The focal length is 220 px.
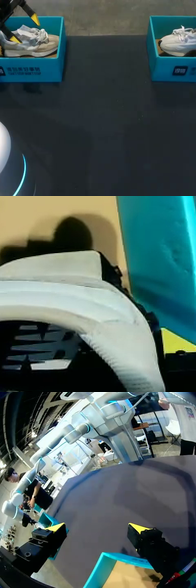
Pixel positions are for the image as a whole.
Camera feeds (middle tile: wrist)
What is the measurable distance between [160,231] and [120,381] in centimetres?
12.1

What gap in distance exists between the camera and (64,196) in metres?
0.22

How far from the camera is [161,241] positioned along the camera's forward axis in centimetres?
15.6

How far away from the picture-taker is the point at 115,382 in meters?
0.07

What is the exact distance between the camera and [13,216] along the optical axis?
0.703ft

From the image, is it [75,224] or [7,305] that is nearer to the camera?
[7,305]

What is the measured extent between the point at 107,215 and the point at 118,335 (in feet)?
0.61

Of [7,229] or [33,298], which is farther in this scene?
[7,229]

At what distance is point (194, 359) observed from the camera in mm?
76

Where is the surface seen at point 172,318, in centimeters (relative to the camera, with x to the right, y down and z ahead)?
(6.1, 2.2, 17.1)

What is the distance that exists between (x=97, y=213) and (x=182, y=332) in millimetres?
155

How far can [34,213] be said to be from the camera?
0.714ft

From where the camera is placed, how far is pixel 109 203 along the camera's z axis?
230mm

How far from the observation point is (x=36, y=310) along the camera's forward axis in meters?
0.08

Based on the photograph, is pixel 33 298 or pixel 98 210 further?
pixel 98 210

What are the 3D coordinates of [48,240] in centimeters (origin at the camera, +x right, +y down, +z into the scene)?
(-5.5, -5.6, 22.6)

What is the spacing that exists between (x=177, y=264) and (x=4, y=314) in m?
0.12

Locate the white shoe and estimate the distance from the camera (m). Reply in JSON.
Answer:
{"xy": [12, 295], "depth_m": 0.083}
